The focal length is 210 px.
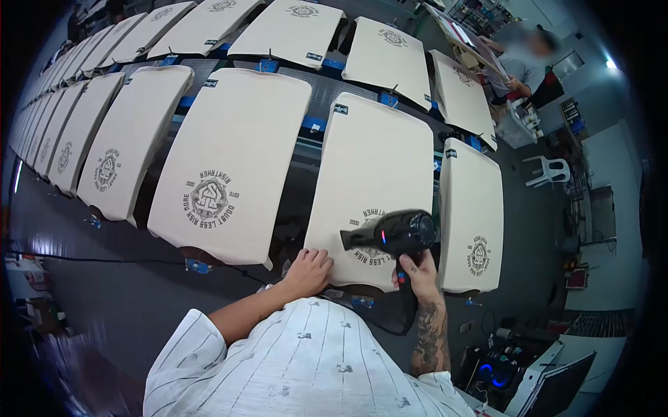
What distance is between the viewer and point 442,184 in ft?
2.628

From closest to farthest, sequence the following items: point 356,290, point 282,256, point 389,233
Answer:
point 389,233 < point 356,290 < point 282,256

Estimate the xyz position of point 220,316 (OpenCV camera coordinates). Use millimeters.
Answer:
(-238, 228, 372)

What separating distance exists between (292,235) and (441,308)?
2.011 ft

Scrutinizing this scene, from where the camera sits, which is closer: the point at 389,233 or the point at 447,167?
the point at 389,233

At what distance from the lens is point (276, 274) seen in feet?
2.335

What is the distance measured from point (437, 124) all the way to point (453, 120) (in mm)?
1025

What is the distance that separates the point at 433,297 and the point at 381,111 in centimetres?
65.3

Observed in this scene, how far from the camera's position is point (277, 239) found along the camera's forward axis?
0.808 meters

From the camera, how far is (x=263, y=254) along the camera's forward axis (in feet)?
1.816

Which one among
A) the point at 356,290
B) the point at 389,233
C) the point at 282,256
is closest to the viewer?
the point at 389,233

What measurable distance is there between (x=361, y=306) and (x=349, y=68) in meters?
0.879

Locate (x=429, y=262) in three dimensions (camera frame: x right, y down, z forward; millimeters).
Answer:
(184, 99, 361)

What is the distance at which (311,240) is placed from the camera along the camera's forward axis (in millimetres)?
599

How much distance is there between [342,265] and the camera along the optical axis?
23.83 inches

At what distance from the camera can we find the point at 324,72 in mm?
771

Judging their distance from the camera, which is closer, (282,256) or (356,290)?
(356,290)

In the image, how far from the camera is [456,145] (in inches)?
30.66

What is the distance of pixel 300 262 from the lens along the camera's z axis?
513 millimetres

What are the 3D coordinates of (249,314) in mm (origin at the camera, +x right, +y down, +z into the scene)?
(-176, 225, 395)

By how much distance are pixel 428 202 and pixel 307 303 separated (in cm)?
52.2

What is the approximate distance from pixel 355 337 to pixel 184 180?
0.605m
